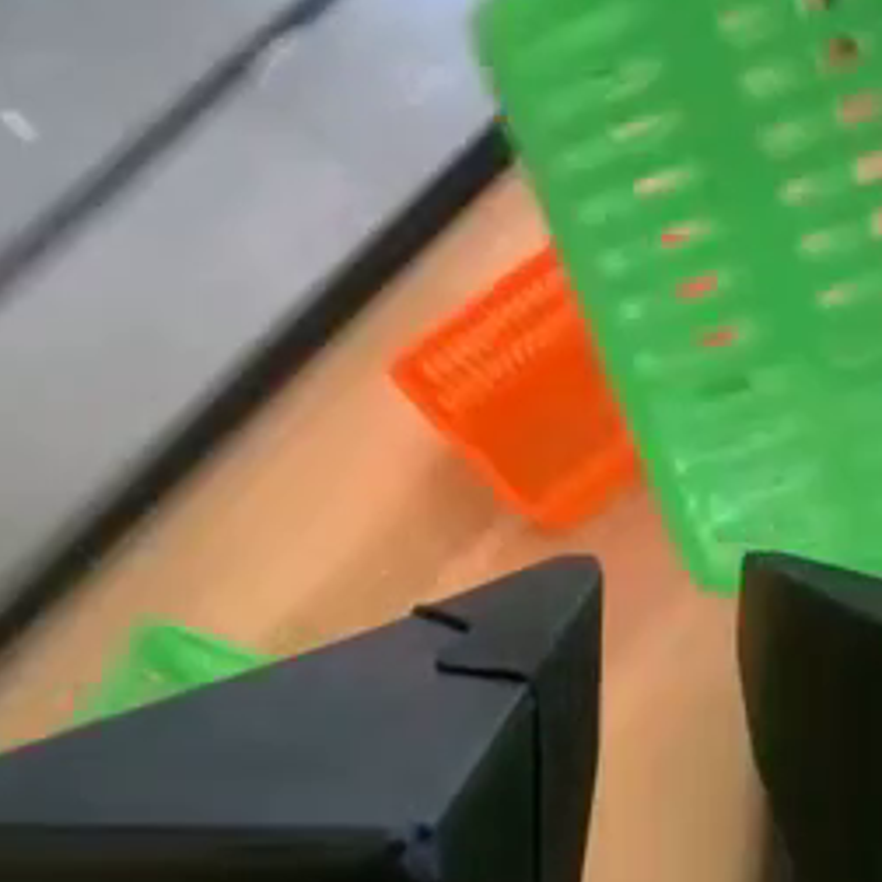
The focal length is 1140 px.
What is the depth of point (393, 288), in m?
0.64
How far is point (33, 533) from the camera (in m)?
1.64
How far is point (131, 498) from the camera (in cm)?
57.5
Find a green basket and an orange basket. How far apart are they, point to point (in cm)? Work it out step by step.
Green basket: pixel (733, 61), depth ≈ 14.5 cm
Orange basket: pixel (498, 376), depth ≈ 59.2 cm
Difference in the image plane ≈ 5.7 cm
Depth difference = 59.2 − 14.5 = 44.7 cm
Total distance = √(difference in the image plane² + depth difference²) = √(5.7² + 44.7²) = 45.1 cm
